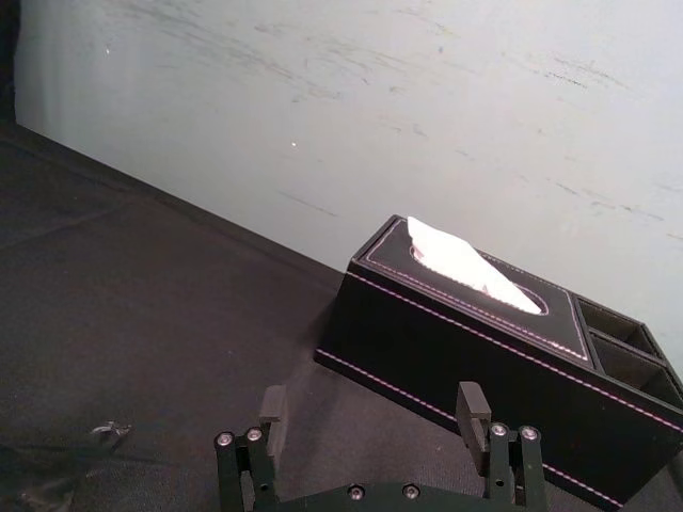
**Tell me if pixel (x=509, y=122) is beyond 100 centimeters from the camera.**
No.

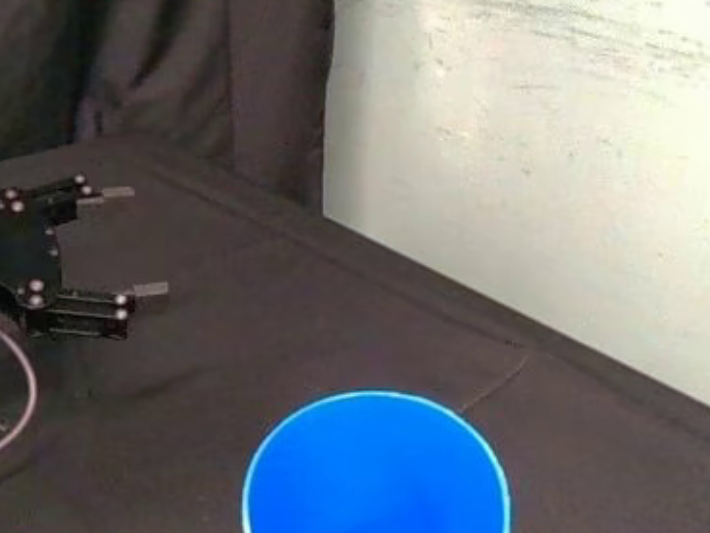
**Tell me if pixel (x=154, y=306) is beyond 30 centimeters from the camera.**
Yes.

